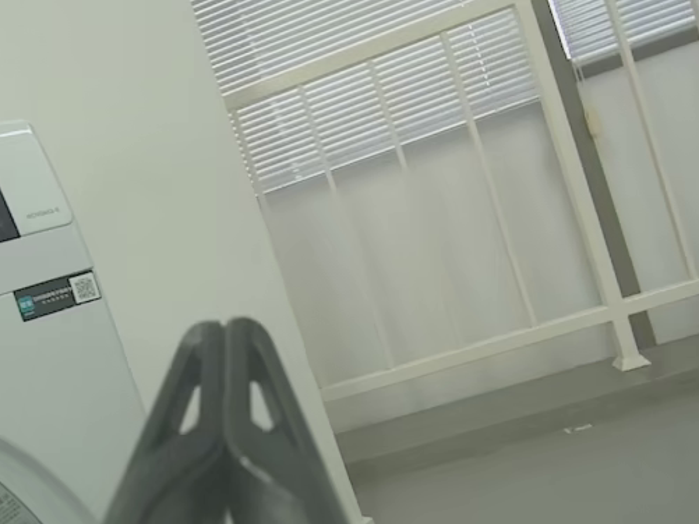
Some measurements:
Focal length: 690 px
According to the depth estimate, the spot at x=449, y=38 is 197 cm from the camera.
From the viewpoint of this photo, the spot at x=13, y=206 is 50 cm away.
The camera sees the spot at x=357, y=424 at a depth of 207 cm.
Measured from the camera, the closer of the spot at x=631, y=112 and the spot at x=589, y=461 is the spot at x=589, y=461.
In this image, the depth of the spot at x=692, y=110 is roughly 191 cm.
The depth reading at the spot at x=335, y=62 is 201 cm.
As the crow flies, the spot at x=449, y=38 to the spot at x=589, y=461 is 116 cm.
